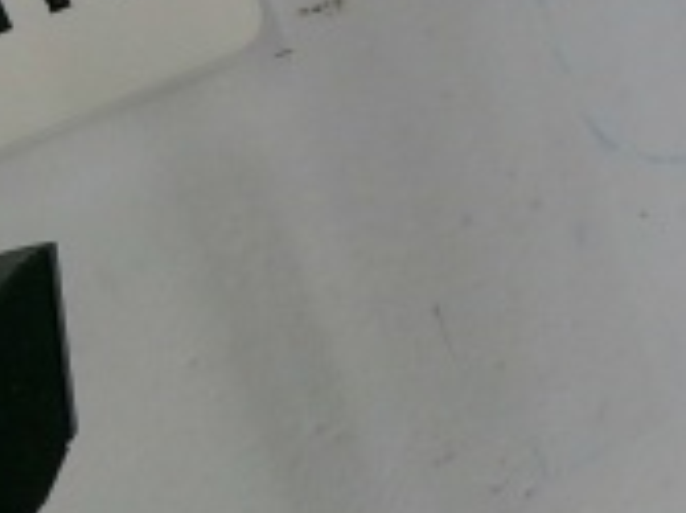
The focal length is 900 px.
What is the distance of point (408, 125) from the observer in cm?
24.8

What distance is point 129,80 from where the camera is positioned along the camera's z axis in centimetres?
20.1

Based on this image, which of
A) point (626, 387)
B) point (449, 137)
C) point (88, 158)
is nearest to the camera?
point (88, 158)

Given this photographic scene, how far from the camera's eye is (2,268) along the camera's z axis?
0.090 metres

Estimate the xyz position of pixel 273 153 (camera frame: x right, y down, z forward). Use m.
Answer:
(-0.019, -0.028, 0.240)

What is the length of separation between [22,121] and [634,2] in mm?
175

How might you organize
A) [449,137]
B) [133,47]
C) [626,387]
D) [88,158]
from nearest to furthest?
[133,47]
[88,158]
[449,137]
[626,387]

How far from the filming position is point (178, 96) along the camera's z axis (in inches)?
9.15

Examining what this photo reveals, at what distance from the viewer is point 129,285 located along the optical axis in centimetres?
23.4

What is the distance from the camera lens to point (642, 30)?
0.262 m

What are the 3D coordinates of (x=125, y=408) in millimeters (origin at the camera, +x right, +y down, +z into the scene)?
(-58, 40, 237)

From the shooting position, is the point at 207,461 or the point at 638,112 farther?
the point at 638,112

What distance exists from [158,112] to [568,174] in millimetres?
118

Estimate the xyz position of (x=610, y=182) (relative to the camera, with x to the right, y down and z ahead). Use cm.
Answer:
(7.8, -2.2, 26.4)

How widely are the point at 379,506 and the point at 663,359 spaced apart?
3.82 inches

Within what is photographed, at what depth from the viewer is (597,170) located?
263 millimetres

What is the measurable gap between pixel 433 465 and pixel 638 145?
0.112m

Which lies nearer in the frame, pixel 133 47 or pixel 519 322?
pixel 133 47

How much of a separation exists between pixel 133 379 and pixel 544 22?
15.2 cm

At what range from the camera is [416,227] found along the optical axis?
251mm

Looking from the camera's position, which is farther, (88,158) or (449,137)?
(449,137)

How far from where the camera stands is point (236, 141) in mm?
237

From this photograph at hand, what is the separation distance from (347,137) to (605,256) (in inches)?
3.38
